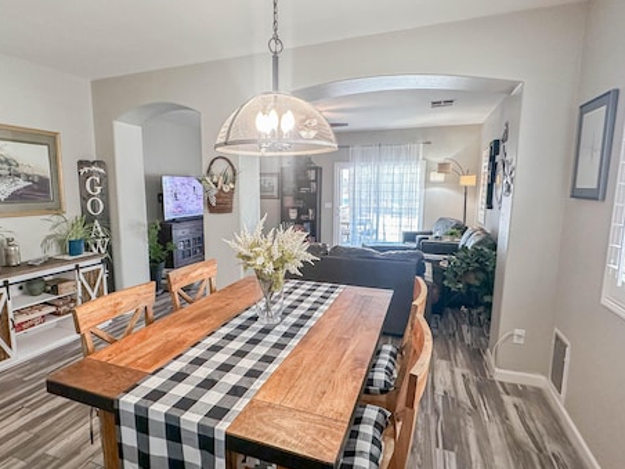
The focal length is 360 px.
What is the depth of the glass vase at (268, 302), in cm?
174.3
